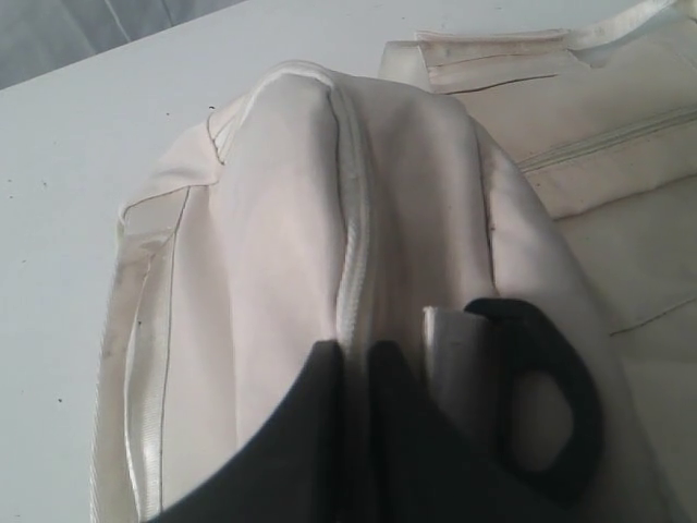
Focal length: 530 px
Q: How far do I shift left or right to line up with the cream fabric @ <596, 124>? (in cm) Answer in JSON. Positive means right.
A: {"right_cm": 14}
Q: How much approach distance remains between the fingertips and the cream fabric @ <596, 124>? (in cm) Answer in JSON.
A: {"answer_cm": 22}
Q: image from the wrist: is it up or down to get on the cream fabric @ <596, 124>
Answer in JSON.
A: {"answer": "up"}
